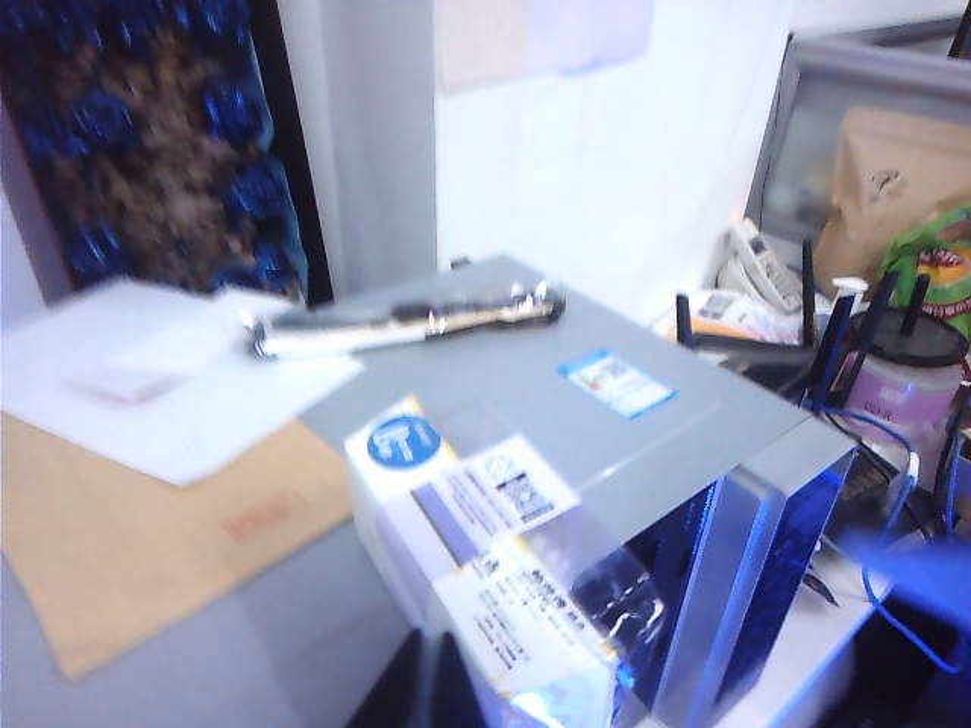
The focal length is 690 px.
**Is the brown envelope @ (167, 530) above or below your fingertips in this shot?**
In the shot, the brown envelope @ (167, 530) is above the fingertips.

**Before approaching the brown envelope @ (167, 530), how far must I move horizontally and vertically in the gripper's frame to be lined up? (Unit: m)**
In gripper coordinates, pointing the fingers straight at the brown envelope @ (167, 530) calls for a shift of 0.143 m to the left and 0.139 m down.

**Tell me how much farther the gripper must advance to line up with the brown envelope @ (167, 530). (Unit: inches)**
Along where the gripper points, the separation between its tips and the brown envelope @ (167, 530) is 6.8 in.

